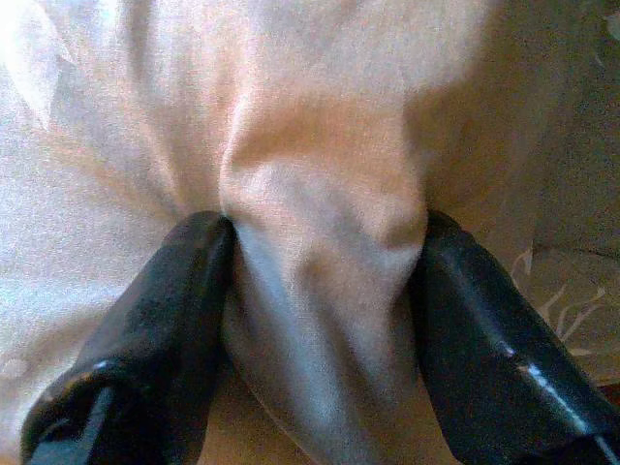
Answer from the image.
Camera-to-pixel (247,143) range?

3.0 inches

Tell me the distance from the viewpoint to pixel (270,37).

2.8 inches

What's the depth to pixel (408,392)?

3.0 inches

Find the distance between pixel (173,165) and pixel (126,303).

1.5 inches

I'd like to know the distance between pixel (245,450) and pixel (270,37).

3.3 inches

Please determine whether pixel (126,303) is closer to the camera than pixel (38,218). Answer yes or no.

Yes

